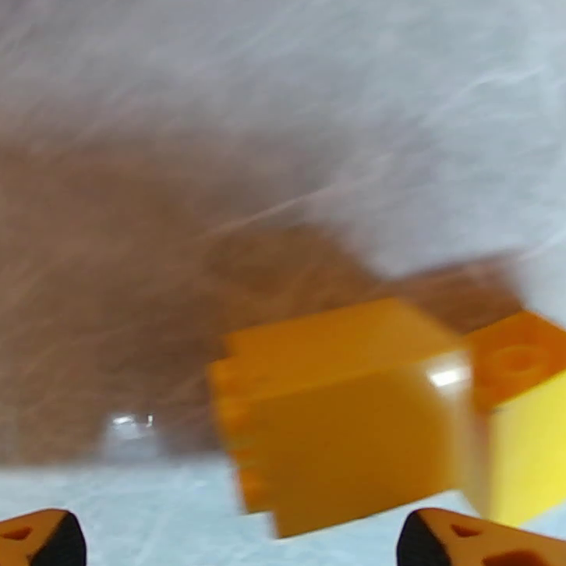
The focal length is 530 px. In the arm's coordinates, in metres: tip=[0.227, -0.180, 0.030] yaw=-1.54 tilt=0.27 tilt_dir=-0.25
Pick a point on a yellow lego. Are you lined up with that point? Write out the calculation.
Yellow lego: pixel (401, 412)
Where the gripper would land: (191, 446)
Error right in the picture ≈ 0.034 m
Error up in the picture ≈ 0.024 m
Picture right, in the arm's axes = (cos(yaw), sin(yaw)) = (cos(-1.54), sin(-1.54)) = (0.031, -1.000)
Picture up, in the arm's axes = (-sin(yaw), cos(yaw)) = (1.000, 0.031)
Move = error right × picture right + error up × picture up = 0.034 × (0.031, -1.000) + 0.024 × (1.000, 0.031) = (0.025, -0.033) m
Goal = tip + move = (0.227, -0.180) + (0.025, -0.033) = (0.252, -0.213) m
Distance to move = √(0.025² + (-0.033)²) = 0.041 m
Lined up (within 0.02 m)? 0.041 ≥ 0.02, so no
